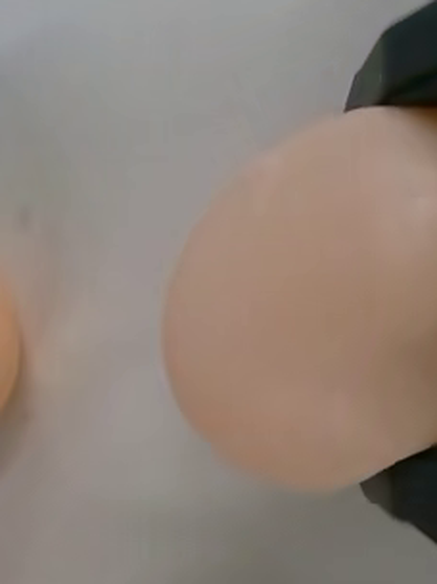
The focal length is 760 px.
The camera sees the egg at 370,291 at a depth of 2.7 in.
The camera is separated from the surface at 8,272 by 5.9 in.
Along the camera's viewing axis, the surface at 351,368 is 2.7 in out.
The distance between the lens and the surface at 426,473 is 2.6 in.
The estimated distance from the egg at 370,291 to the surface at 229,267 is 0.7 in.
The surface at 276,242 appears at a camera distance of 3.0 in.
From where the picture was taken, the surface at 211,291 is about 3.2 in away.
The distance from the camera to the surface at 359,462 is 2.9 in.
